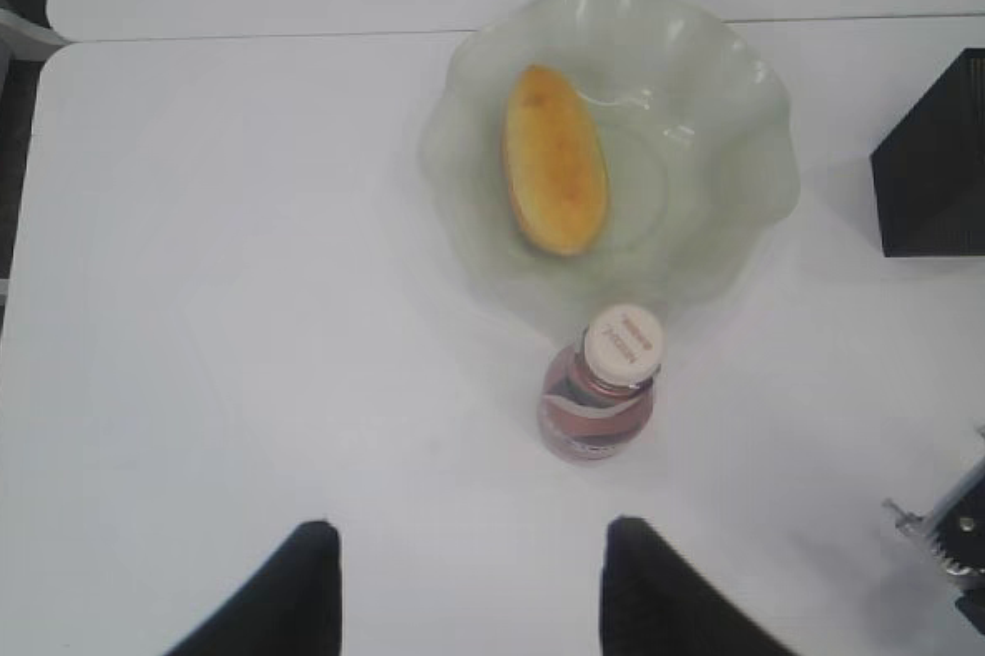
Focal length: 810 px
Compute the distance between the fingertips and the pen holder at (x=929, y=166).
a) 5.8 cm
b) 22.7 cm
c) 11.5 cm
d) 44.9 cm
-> d
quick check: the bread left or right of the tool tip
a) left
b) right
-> b
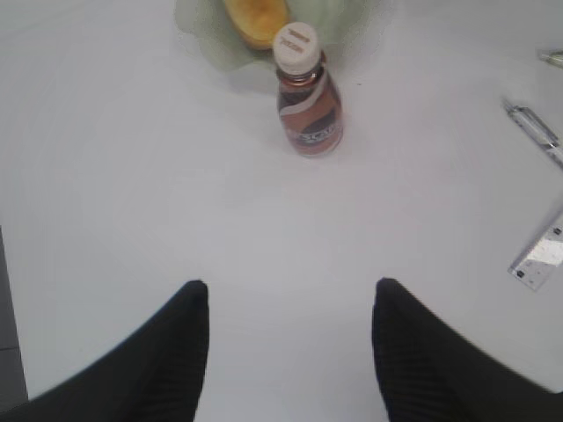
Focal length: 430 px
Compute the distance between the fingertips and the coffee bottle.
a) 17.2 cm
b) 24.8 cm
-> b
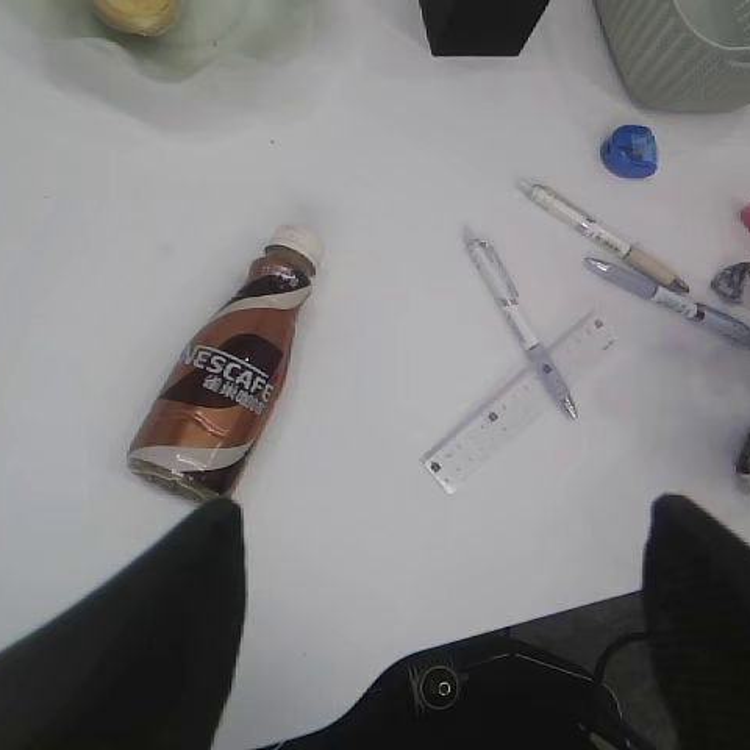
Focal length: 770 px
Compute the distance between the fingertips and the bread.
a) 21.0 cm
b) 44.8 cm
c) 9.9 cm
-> b
